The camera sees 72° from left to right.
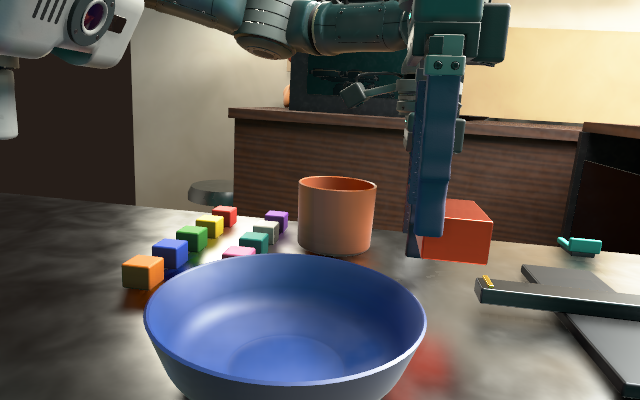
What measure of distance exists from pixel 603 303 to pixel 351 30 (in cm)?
36.6

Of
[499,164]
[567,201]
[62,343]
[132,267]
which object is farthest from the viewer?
[499,164]

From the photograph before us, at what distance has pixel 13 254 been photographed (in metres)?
0.435

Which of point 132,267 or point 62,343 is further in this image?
point 132,267

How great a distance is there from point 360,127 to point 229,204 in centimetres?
88.7

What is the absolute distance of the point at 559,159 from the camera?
6.672ft

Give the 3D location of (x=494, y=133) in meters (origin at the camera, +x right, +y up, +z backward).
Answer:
(0.800, 0.305, -2.013)

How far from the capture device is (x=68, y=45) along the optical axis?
275 mm

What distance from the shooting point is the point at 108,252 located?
0.456 metres

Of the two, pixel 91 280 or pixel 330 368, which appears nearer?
pixel 330 368

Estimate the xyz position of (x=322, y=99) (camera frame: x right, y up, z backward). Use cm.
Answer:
(1.3, 52.7, -230.0)

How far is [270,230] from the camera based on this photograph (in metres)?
0.505

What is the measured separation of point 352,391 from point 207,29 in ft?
10.337

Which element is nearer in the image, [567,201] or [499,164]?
[567,201]

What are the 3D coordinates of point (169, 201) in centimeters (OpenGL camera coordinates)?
(-112.8, -1.1, -328.8)

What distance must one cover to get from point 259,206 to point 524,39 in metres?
1.913

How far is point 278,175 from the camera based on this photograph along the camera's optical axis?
2.244m

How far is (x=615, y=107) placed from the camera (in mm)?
2696

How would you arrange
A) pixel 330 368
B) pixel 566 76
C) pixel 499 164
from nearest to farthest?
pixel 330 368 → pixel 499 164 → pixel 566 76

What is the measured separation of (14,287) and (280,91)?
2.757 m

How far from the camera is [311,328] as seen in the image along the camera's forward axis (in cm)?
30.9

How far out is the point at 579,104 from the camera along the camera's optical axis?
8.930 feet

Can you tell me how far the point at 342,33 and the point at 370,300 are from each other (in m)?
0.329
